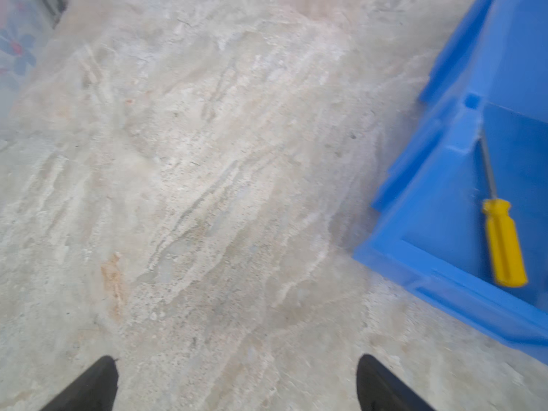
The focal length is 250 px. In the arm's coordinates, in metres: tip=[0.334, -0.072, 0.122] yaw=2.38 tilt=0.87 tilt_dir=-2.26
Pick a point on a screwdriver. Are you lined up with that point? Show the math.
Screwdriver: at (501, 230)
Going straight down, the gripper lands at: (247, 351)
Gap right in the picture: about 0.207 m
Gap up in the picture: about 0.083 m
Picture right, in the arm's axes = (cos(yaw), sin(yaw)) = (cos(2.38), sin(2.38)) = (-0.724, 0.690)
Picture up, in the arm's axes = (-sin(yaw), cos(yaw)) = (-0.690, -0.724)
Move = gap right * picture right + gap up * picture up = 0.207 * (-0.724, 0.690) + 0.083 * (-0.690, -0.724) = (-0.207, 0.083) m
Target = tip + move = (0.334, -0.072) + (-0.207, 0.083) = (0.127, 0.011) m
Length of the move = sqrt((-0.207)^2 + 0.083^2) = 0.223 m
Lined up (within 0.02 m)? 0.223 >= 0.02, so no
